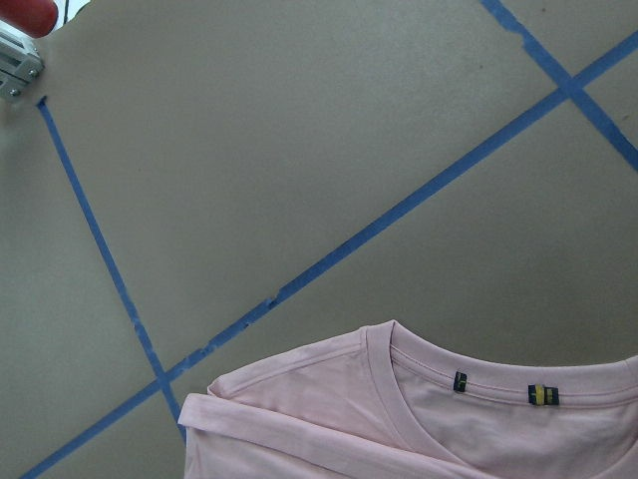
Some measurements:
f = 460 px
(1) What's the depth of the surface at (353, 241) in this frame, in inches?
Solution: 14.0 in.
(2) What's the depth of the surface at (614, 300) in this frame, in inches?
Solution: 11.3 in.
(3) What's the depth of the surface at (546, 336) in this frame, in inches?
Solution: 11.7 in.
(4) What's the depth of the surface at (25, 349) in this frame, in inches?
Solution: 18.7 in.
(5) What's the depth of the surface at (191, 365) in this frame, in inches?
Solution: 15.6 in.
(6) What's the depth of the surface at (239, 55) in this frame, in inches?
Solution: 16.6 in.
